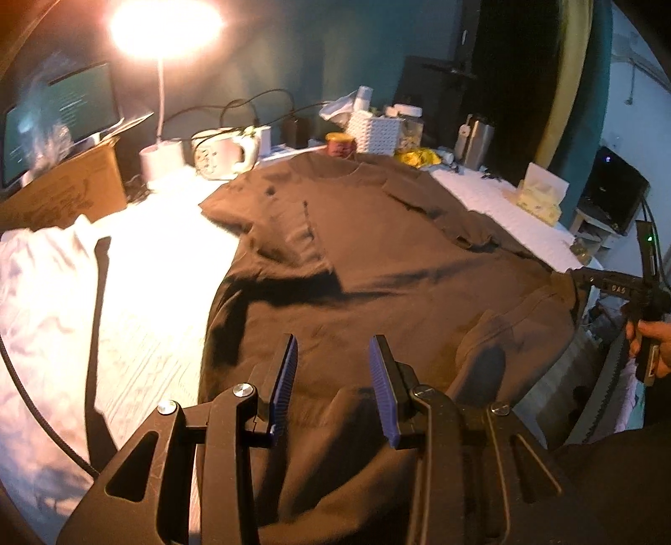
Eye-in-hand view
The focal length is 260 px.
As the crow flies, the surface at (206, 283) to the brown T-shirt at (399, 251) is 23 cm.
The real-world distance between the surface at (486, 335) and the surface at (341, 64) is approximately 54 cm.
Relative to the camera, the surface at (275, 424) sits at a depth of 7 cm.
